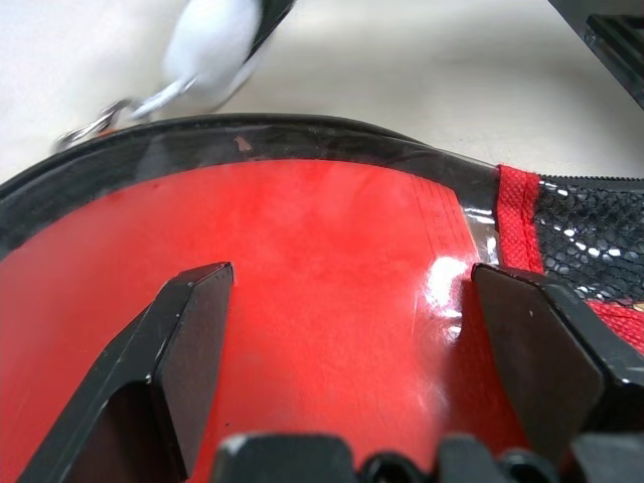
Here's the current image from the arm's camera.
Question: Is pixel column 471, row 420 less than 5 centimetres from the camera?
(1) No
(2) Yes
Answer: 1

Question: Need depth of pixel column 549, row 130 from the camera.
(1) 16.8 centimetres
(2) 25.1 centimetres
(3) 37.4 centimetres
(4) 55.7 centimetres
Answer: 1

Question: If I'm looking through this camera, how far away is pixel column 404, row 175?
(1) 13.0 centimetres
(2) 7.1 centimetres
(3) 3.9 centimetres
Answer: 1

Question: What's the range from the camera to pixel column 592, row 167?
(1) 36.9 centimetres
(2) 10.0 centimetres
(3) 15.4 centimetres
(4) 23.9 centimetres
Answer: 3

Question: Find the distance between pixel column 293, row 187 and the camera.
(1) 12.9 centimetres
(2) 7.4 centimetres
(3) 2.4 centimetres
(4) 4.3 centimetres
Answer: 1

Question: depth from camera for pixel column 559, row 24
(1) 15.3 centimetres
(2) 36.3 centimetres
(3) 23.6 centimetres
Answer: 3

Question: Determine the distance from pixel column 293, row 187 to pixel column 592, row 167.
(1) 23.0 centimetres
(2) 43.7 centimetres
(3) 12.1 centimetres
Answer: 3

Question: Is the camera more than 7 centimetres away from pixel column 502, row 286?
(1) Yes
(2) No
Answer: 1

